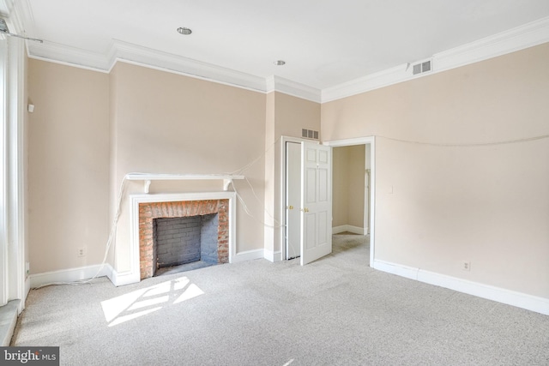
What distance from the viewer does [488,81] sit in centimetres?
329

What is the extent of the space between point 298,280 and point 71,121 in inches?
145

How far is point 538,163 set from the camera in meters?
2.96

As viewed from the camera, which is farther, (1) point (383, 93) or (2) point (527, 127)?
(1) point (383, 93)

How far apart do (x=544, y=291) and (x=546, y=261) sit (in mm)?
319

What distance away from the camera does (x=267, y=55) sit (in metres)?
3.79

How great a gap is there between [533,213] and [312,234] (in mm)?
2788

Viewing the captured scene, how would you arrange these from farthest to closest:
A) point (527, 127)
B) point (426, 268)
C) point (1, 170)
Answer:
point (426, 268), point (527, 127), point (1, 170)

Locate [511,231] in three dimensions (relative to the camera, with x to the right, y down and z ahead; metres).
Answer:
(2.67, 0.54, 3.11)

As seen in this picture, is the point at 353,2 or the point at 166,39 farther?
the point at 166,39

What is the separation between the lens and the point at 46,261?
3.50 metres

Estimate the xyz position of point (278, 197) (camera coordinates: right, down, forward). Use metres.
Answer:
(0.07, 0.25, 4.75)

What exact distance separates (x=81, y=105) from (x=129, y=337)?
9.78 ft

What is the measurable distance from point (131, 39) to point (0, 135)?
1.73 metres

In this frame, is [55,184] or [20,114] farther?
[55,184]

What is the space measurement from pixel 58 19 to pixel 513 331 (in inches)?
216

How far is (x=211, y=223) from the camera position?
15.0 ft

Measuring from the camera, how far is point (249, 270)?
4180mm

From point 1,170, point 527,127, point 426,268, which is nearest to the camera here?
point 1,170

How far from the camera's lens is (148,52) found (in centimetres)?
364

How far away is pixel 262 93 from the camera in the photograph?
189 inches

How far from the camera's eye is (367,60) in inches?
153

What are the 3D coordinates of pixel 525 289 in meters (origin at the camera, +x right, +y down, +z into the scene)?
(2.74, 1.16, 3.03)
